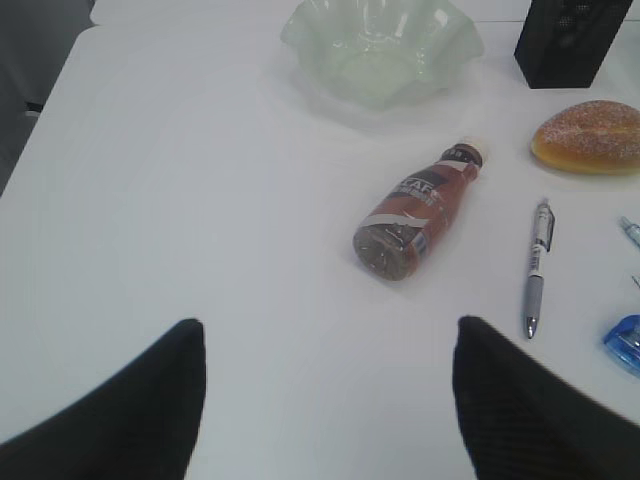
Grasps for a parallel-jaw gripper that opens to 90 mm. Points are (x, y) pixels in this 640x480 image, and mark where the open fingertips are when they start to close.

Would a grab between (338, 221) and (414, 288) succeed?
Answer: No

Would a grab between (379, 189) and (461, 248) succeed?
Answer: Yes

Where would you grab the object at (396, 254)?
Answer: [[392, 180], [468, 239]]

